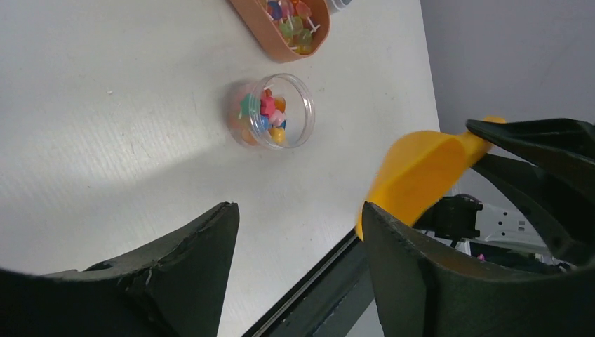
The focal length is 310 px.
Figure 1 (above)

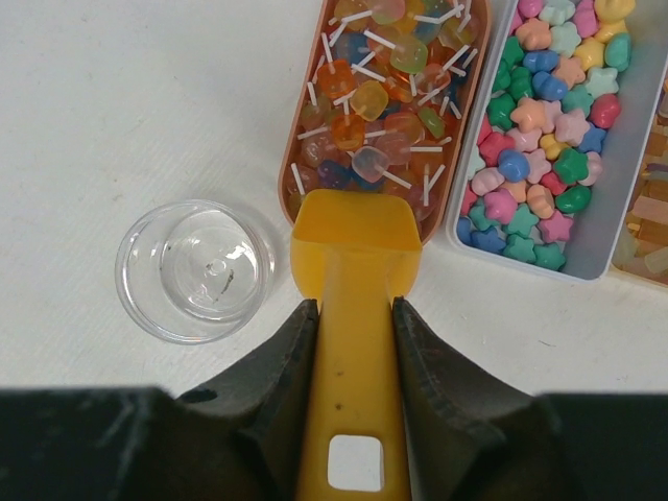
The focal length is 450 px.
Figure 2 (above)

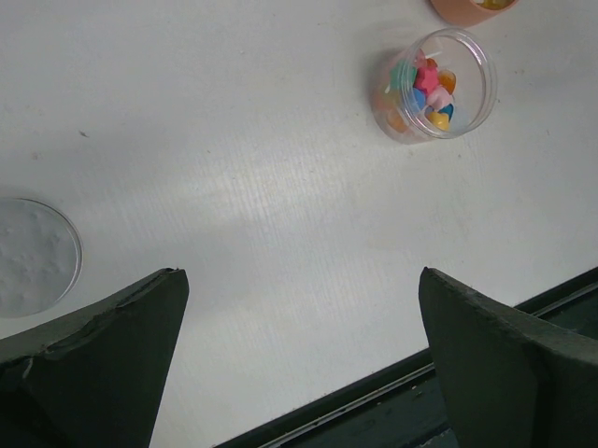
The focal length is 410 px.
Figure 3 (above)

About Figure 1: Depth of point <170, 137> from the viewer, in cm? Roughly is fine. 30cm
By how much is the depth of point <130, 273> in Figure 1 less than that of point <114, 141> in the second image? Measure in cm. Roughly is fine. 25cm
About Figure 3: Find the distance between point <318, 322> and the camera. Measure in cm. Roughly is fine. 36cm
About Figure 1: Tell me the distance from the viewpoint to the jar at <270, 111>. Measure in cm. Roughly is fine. 35cm
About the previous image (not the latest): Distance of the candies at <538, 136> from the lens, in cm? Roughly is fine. 30cm
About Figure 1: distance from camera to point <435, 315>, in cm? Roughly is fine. 7cm
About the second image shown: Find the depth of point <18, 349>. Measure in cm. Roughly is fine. 32cm
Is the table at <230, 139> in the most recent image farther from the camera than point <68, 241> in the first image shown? Yes
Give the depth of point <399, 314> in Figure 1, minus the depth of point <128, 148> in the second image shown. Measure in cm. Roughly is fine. -22cm
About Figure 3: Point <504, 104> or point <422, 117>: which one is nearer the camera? Point <422, 117>
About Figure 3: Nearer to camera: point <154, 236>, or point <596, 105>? Point <154, 236>
